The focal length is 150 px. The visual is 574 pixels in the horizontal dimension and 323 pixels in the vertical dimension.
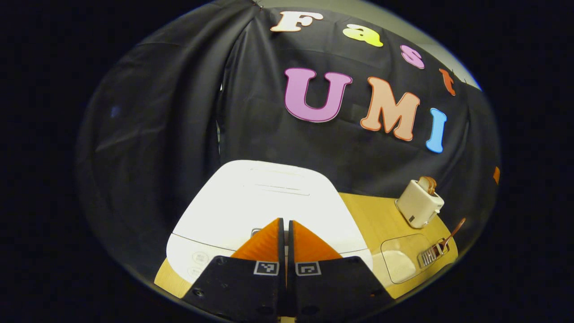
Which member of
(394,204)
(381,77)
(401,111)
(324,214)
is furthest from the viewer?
(394,204)

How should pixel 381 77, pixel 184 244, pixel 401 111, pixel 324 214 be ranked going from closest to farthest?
pixel 184 244
pixel 324 214
pixel 381 77
pixel 401 111

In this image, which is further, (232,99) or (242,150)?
(242,150)

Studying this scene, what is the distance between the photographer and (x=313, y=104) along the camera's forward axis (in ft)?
1.925

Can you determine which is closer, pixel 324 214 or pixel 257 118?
pixel 324 214

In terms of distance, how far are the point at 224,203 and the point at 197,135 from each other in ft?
1.538

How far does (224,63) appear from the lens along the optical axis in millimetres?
451

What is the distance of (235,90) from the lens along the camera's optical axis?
0.528 m

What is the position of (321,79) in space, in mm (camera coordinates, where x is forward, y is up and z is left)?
(526, 436, -159)

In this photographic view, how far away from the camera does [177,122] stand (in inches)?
15.40

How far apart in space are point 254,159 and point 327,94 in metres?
0.482

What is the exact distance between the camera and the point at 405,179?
63.2 centimetres

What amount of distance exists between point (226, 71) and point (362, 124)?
2.233 ft

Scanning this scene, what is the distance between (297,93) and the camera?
0.580 meters

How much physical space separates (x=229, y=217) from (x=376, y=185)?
0.776 meters

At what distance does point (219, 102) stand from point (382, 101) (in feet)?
2.427

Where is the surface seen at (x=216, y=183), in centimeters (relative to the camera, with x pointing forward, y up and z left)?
(20.7, -3.4, 11.1)

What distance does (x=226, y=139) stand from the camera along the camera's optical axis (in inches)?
24.48

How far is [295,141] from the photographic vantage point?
0.647 m

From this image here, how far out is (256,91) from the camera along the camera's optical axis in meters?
0.558

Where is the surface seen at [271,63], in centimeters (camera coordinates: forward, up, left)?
(52.4, 54.7, 7.4)

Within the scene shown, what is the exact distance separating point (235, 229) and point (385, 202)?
2.324ft

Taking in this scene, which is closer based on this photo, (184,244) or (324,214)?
(184,244)
